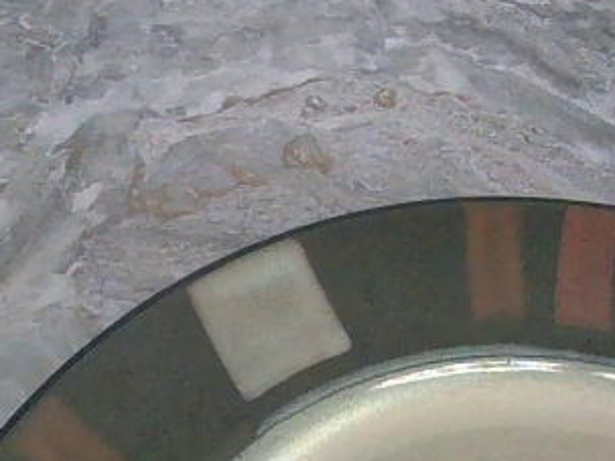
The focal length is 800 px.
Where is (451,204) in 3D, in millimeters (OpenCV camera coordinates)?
(31, -5, 176)

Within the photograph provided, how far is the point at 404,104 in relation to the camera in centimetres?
24.1

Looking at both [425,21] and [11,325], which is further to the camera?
[425,21]

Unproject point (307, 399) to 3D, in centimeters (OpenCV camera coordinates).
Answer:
(0.0, 3.3, 15.6)

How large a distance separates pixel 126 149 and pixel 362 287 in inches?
3.63

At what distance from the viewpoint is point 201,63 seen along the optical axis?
25.2 centimetres

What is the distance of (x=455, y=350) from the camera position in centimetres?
16.5

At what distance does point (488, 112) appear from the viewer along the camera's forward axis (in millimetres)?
239

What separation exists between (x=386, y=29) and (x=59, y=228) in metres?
0.126

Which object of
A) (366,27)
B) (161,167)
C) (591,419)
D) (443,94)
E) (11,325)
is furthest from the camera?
(366,27)

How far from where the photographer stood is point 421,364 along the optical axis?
0.536ft

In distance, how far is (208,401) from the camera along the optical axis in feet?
0.494

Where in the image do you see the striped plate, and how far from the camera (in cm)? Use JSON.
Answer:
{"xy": [390, 413], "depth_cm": 15.8}

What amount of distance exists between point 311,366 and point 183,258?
55mm

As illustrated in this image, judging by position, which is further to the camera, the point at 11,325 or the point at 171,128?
the point at 171,128

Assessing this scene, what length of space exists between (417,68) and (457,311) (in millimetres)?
107

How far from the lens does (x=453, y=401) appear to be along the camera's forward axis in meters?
0.160

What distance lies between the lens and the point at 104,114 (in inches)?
9.26
